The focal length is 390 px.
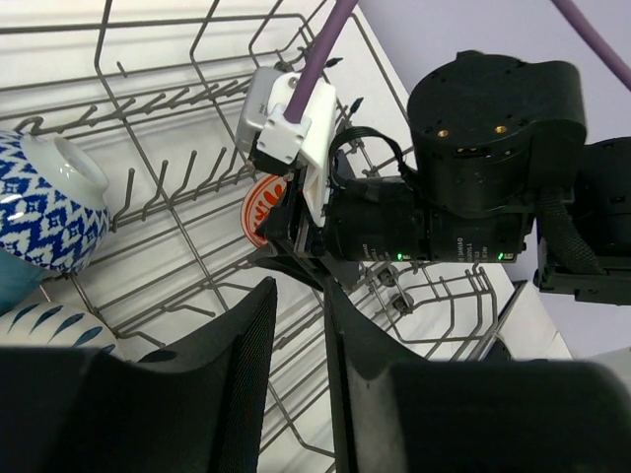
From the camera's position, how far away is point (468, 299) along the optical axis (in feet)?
2.259

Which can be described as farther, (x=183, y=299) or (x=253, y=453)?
(x=183, y=299)

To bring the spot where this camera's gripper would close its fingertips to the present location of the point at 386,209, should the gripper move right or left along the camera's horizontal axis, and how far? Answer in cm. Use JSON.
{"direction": "right", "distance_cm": 5.0}

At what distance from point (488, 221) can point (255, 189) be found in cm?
27.0

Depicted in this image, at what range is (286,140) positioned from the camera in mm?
185

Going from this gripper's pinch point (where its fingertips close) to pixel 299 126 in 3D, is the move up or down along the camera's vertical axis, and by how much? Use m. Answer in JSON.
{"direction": "up", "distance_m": 0.072}

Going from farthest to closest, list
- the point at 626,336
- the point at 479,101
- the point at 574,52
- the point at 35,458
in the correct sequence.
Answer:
the point at 626,336
the point at 574,52
the point at 479,101
the point at 35,458

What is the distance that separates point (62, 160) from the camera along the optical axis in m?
0.262

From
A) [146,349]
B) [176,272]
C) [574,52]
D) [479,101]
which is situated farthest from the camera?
[574,52]

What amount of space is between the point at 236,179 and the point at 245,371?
385 mm

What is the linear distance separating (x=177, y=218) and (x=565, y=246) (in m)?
0.344

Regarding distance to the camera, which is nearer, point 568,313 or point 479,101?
point 479,101

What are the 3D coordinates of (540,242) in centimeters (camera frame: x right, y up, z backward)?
(12.3, -0.2, -20.7)

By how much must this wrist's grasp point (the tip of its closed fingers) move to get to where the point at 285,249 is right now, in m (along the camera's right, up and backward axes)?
(-0.012, 0.011, -0.094)

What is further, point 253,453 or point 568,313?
point 568,313

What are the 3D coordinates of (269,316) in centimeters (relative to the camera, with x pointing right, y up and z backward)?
(-1.6, -2.8, -14.1)

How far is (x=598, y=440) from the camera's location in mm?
29

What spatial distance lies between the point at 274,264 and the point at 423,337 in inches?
14.64

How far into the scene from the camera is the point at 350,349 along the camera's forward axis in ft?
0.262

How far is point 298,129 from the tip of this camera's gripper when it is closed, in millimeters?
79

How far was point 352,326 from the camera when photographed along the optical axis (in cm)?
9.5

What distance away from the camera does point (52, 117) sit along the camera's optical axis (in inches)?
15.14

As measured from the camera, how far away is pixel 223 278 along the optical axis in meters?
0.424

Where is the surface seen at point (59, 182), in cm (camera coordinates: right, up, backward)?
(-17.0, 3.8, -25.6)

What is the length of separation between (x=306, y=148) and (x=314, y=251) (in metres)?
0.067

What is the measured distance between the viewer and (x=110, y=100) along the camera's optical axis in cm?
40.9

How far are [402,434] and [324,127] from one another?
0.570 feet
